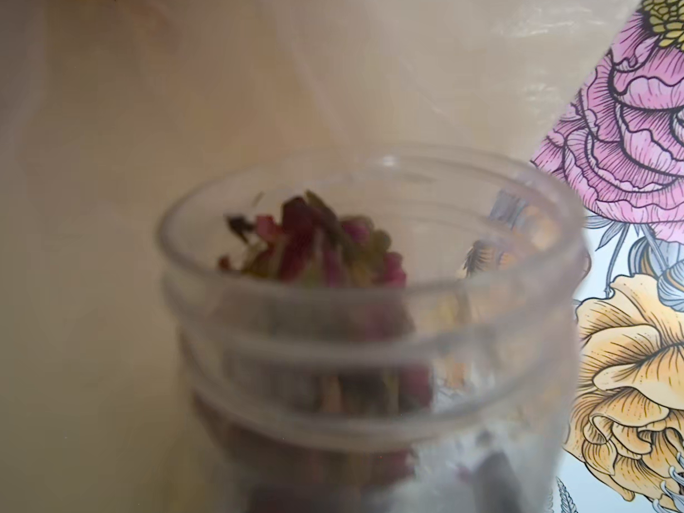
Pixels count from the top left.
Please compute the straight-line distance between the spot at pixel 547,11 and the spot at pixel 592,414. Give it in mm.
431 millimetres
camera to the spot at pixel 278,507 distance pls
Give it in mm.
76 millimetres
how about the spot at pixel 524,24, is it farther than 300 millimetres from the camera
nope
From where this photo was taken, how far away is the spot at pixel 547,11, in mm?
127 millimetres
Determine whether the spot at pixel 496,23 is located at a distance greater than 80 millimetres from the camera.
yep
Which is closer to where the photo was taken from, the spot at pixel 620,115 or the spot at pixel 592,414?
the spot at pixel 620,115
What is the distance between the camera and the spot at pixel 672,346, in mm?
327 millimetres
